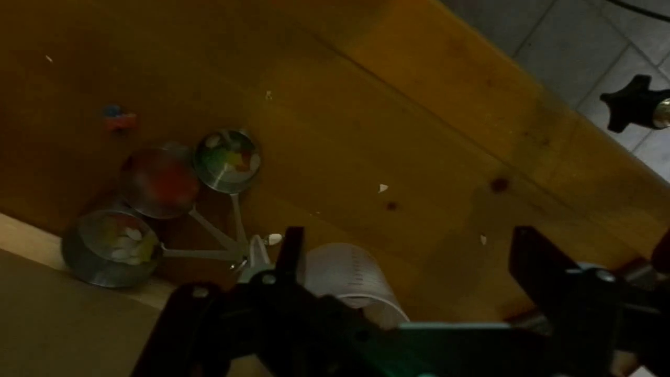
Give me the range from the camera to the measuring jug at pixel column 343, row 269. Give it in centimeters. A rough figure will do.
36
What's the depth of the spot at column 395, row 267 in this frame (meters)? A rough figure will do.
0.45
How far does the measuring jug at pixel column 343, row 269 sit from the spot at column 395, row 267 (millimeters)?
114
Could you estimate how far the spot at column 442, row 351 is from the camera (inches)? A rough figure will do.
3
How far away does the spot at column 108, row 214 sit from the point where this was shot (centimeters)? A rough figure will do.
36
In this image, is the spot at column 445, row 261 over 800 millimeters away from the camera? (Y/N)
N
